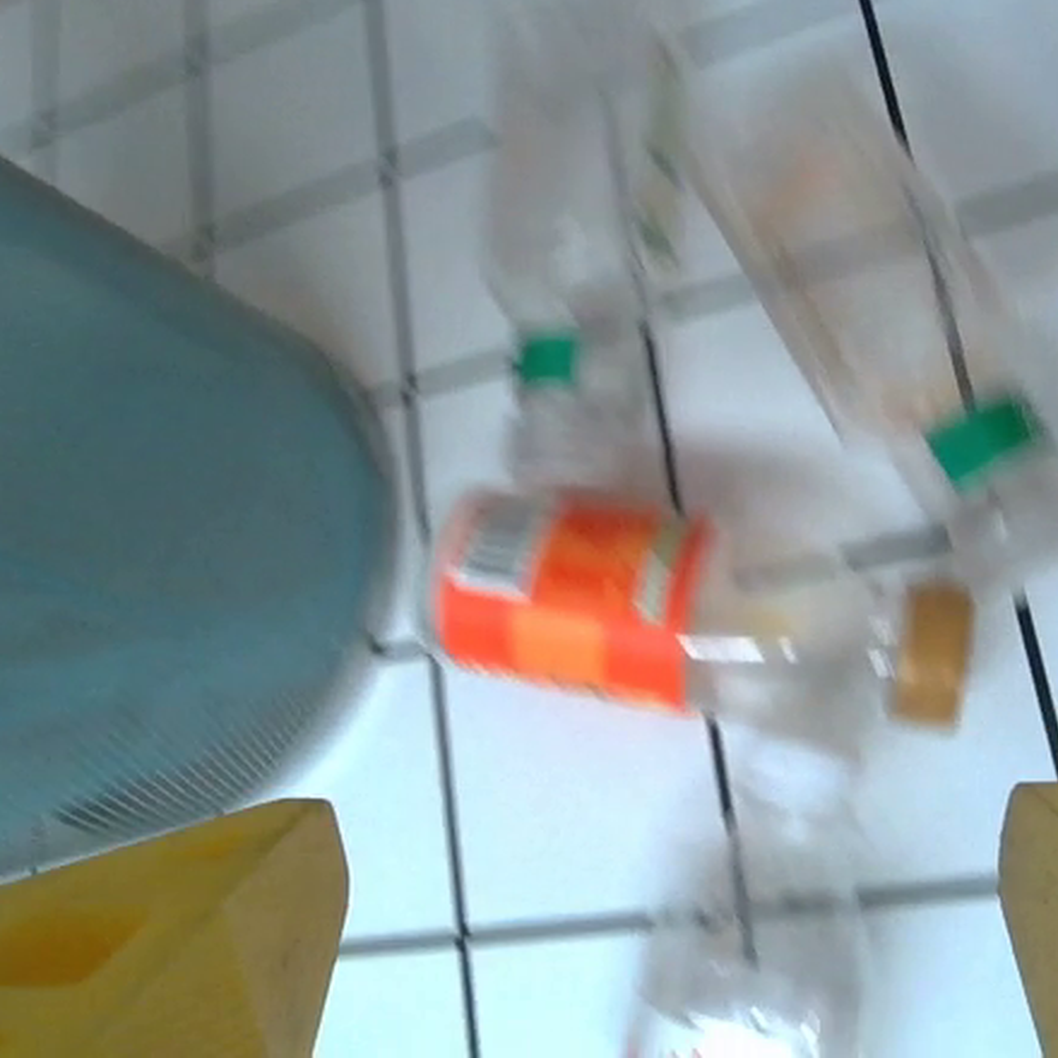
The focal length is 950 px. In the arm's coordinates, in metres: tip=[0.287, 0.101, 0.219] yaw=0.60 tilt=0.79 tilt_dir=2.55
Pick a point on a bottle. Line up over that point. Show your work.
Bottle: at (756, 955)
Spot straight below the gripper: (910, 772)
Offset right in the picture ≈ -0.050 m
Offset up in the picture ≈ -0.053 m
Picture right, in the arm's axes = (cos(yaw), sin(yaw)) = (cos(0.60), sin(0.60)) = (0.825, 0.565)
Picture up, in the arm's axes = (-sin(yaw), cos(yaw)) = (-0.565, 0.825)
Move = offset right × picture right + offset up × picture up = -0.050 × (0.825, 0.565) + (-0.053) × (-0.565, 0.825) = (-0.011, -0.072) m
Goal = tip + move = (0.287, 0.101) + (-0.011, -0.072) = (0.276, 0.029) m
Distance to move = √((-0.011)² + (-0.072)²) = 0.073 m
Lined up before the move (within 0.02 m)? 0.073 ≥ 0.02, so no
